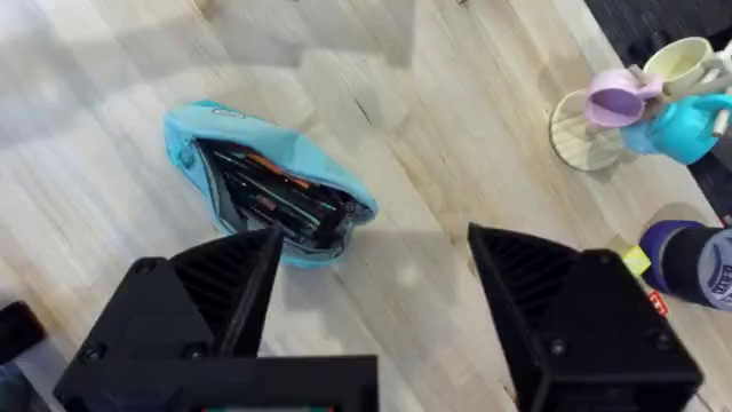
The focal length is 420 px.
Locate the light blue bag and estimate the distance from the camera (m). (265, 195), 0.43 m
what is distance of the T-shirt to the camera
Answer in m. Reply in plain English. I can't tell, because I don't see any T-shirt.
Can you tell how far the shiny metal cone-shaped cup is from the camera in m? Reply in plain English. I don't see a shiny metal cone-shaped cup.
